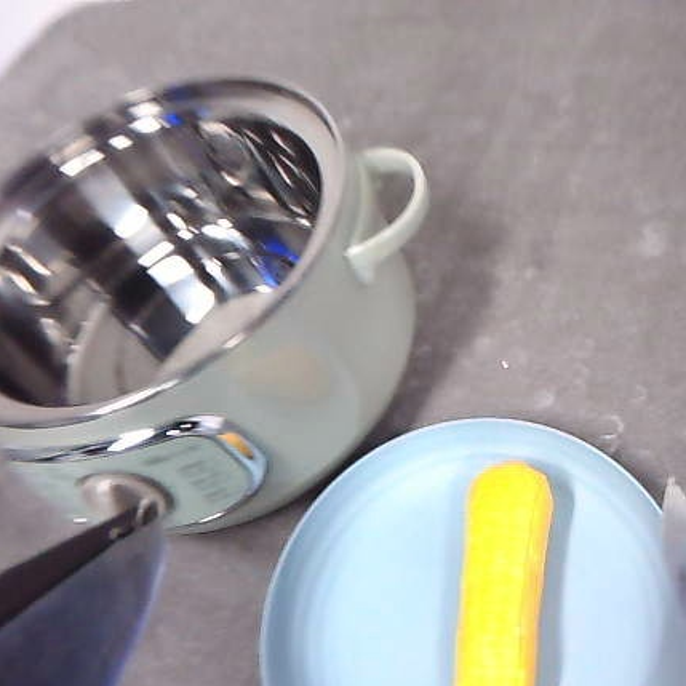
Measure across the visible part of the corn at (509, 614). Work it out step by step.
Real size ~ 3.5 cm
Endpoints: (459, 609), (539, 617)
Apparent size = sqrt((539 - 459)**2 + (617 - 609)**2) = 80 px
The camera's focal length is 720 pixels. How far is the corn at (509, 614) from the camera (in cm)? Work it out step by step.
Distance = focal length * real size / apparent size = 720 * 3.5 / 80 = 31.5 cm
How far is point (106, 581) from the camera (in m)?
0.107
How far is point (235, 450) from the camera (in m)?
0.331
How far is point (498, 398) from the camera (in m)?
0.413
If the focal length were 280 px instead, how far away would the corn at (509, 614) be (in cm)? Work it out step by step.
Distance = focal length * real size / apparent size = 280 * 3.5 / 80 = 12.2 cm
